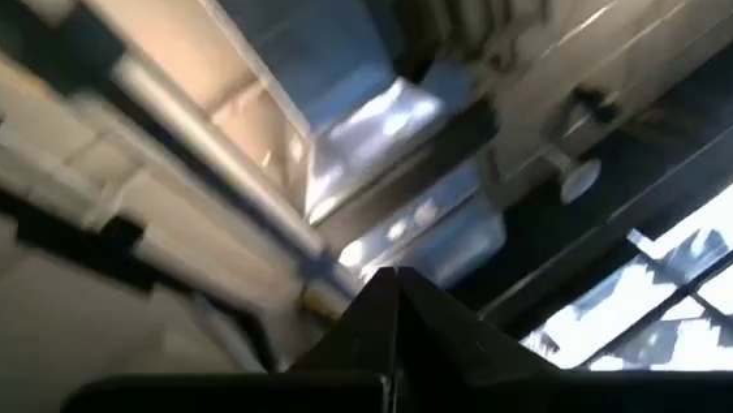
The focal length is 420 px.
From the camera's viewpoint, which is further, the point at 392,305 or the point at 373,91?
the point at 373,91

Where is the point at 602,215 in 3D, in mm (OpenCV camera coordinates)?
(2044, 80, 3685)

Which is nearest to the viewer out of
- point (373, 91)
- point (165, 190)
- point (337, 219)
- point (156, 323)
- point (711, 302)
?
point (373, 91)

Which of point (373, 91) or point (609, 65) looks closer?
point (373, 91)

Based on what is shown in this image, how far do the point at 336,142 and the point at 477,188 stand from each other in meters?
1.338

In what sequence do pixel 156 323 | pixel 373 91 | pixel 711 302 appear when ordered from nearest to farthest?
pixel 373 91 → pixel 156 323 → pixel 711 302

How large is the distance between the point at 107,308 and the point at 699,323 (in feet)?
14.634

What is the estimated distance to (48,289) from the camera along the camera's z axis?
2469mm

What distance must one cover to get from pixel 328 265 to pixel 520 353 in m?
1.892

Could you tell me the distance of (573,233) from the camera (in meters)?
3.706

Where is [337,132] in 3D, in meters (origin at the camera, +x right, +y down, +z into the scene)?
(-0.142, -0.365, 2.087)

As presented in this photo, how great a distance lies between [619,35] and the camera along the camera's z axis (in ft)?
9.824

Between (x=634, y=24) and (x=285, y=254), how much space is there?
116.09 inches

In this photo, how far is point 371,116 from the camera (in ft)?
6.953

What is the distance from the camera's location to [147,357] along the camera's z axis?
3.049 m

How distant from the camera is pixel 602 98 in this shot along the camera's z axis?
136.51 inches

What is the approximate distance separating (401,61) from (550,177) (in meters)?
2.605

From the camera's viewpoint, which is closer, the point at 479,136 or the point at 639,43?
the point at 479,136

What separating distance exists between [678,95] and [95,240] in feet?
15.021

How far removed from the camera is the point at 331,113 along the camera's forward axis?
73.44 inches

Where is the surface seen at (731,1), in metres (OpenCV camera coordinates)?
(2.874, -1.614, 3.386)

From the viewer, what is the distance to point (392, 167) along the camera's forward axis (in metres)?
2.527

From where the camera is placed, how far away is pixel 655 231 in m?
3.573
